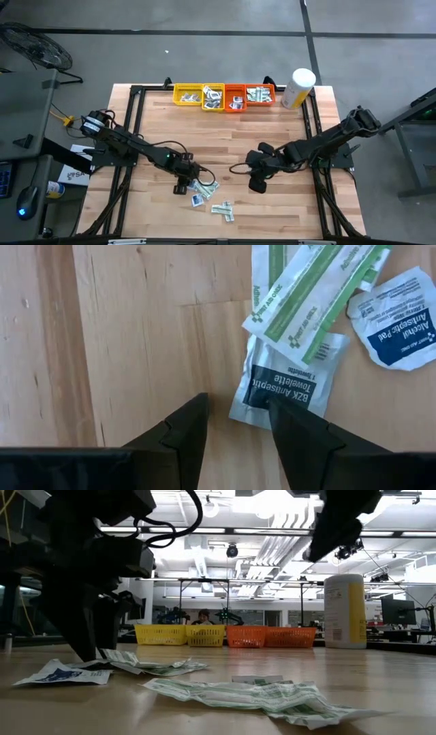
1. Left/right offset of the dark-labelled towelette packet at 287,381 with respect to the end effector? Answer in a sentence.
Laterally, the dark-labelled towelette packet at 287,381 lies away from the gripper tips by 2.1 centimeters to the right.
